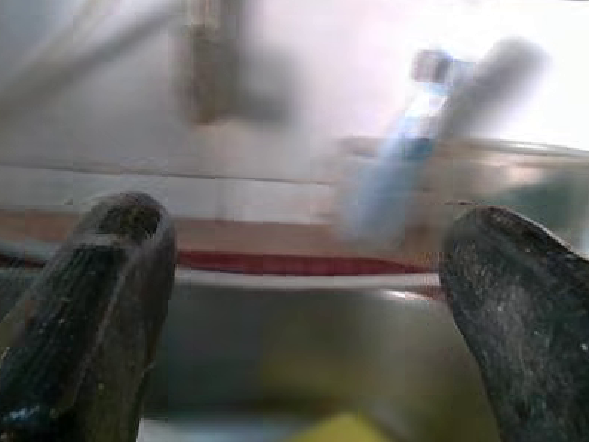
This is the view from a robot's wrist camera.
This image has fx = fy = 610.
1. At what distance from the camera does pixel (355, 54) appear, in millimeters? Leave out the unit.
477
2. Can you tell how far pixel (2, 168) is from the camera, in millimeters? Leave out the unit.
471
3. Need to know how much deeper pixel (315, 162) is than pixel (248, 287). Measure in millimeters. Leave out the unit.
72
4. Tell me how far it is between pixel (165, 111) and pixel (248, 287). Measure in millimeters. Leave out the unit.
158
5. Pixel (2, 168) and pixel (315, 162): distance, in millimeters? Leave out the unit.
258
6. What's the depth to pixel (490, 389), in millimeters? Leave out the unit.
91
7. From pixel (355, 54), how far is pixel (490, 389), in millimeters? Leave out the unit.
419
